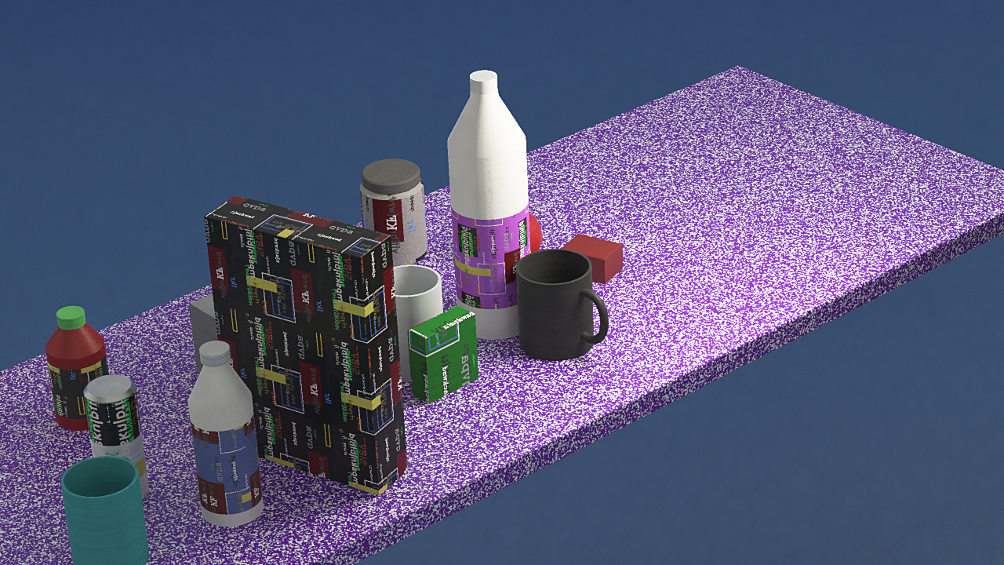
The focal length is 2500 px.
The bottle located at <488, 208> appears at a camera distance of 2.79m.
The scene depth at pixel <262, 382> is 2.62m.
From where the picture was taken, the mug located at <558, 305> is about 2.79m away.
In this photo, of pixel <264, 107> and pixel <303, 279>, the more distant one is pixel <264, 107>.
Pixel <992, 133> lies at roughly 4.90m from the camera.
